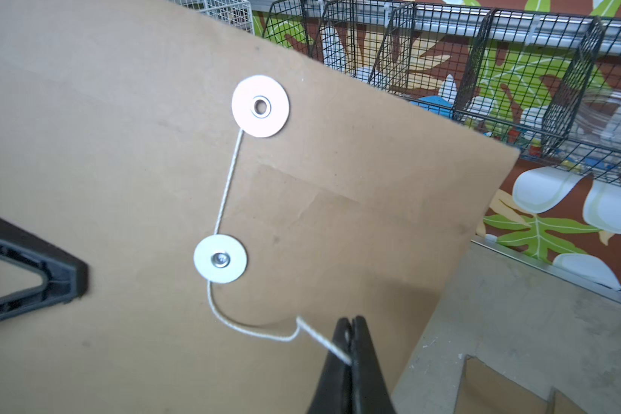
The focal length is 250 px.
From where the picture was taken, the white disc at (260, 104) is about 116 mm away.
